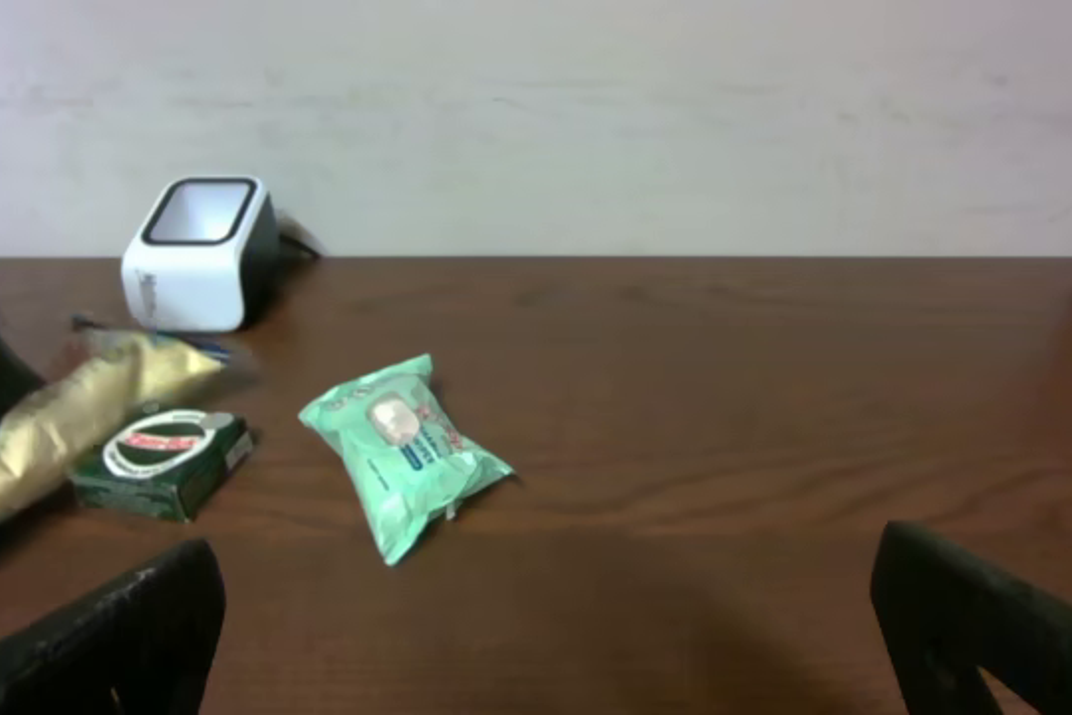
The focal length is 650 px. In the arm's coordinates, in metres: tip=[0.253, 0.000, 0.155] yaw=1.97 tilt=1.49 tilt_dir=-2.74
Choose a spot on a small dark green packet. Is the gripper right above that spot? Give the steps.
Small dark green packet: at (155, 469)
Spot straight below the gripper: below the image
Gap right in the image ≈ -0.190 m
Gap up in the image ≈ 0.182 m
Image right, in the arm's axes = (cos(yaw), sin(yaw)) = (cos(1.97), sin(1.97)) = (-0.389, 0.921)
Image up, in the arm's axes = (-sin(yaw), cos(yaw)) = (-0.921, -0.389)
Move = gap right × image right + gap up × image up = -0.190 × (-0.389, 0.921) + 0.182 × (-0.921, -0.389) = (-0.094, -0.246) m
Target = tip + move = (0.253, 0.000) + (-0.094, -0.246) = (0.159, -0.246) m
Length of the move = √((-0.094)² + (-0.246)²) = 0.263 m
Lined up (within 0.02 m)? 0.263 ≥ 0.02, so no
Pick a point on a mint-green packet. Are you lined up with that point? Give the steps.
Mint-green packet: at (421, 467)
Spot straight below the gripper: below the image
Gap right in the image ≈ -0.057 m
Gap up in the image ≈ 0.181 m
Image right, in the arm's axes = (cos(yaw), sin(yaw)) = (cos(1.97), sin(1.97)) = (-0.389, 0.921)
Image up, in the arm's axes = (-sin(yaw), cos(yaw)) = (-0.921, -0.389)
Move = gap right × image right + gap up × image up = -0.057 × (-0.389, 0.921) + 0.181 × (-0.921, -0.389) = (-0.145, -0.123) m
Target = tip + move = (0.253, 0.000) + (-0.145, -0.123) = (0.108, -0.123) m
Length of the move = √((-0.145)² + (-0.123)²) = 0.190 m
Lined up (within 0.02 m)? 0.190 ≥ 0.02, so no
